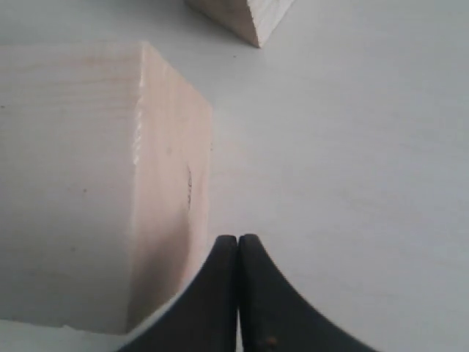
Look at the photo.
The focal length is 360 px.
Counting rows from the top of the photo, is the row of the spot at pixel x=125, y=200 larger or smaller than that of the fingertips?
smaller
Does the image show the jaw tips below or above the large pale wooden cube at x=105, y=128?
below
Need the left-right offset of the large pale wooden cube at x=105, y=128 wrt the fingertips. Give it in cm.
3.4 cm left
